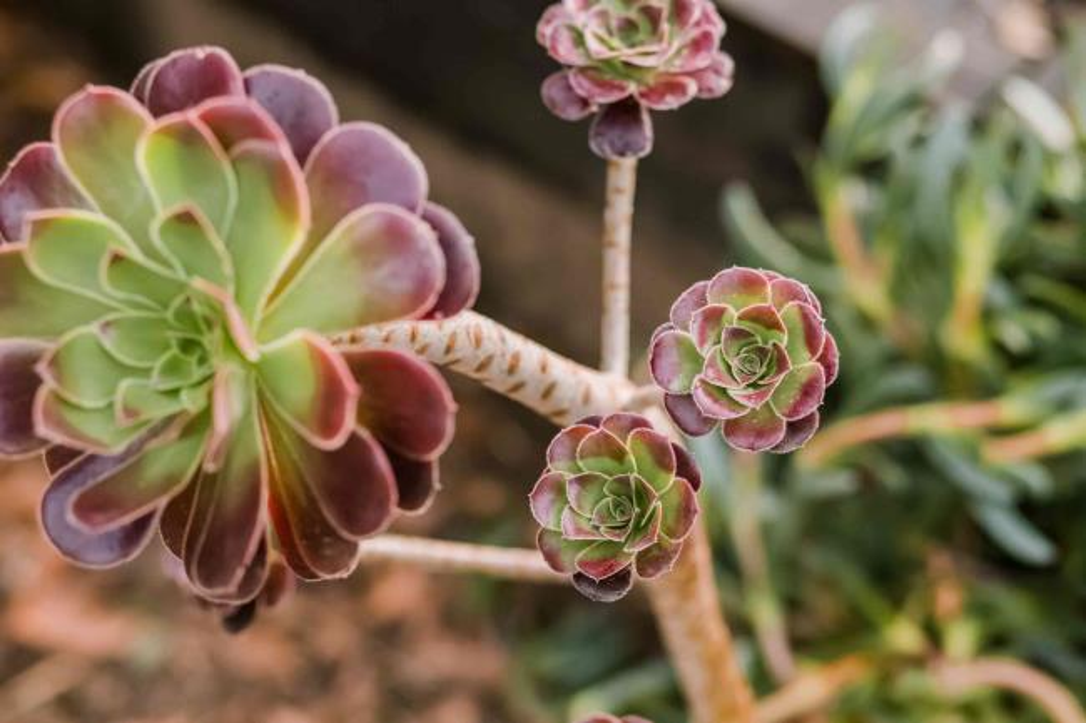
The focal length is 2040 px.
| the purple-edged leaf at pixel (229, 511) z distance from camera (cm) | 51.7 |
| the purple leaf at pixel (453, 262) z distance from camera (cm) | 51.9 |
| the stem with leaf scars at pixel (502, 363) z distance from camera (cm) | 57.7 |
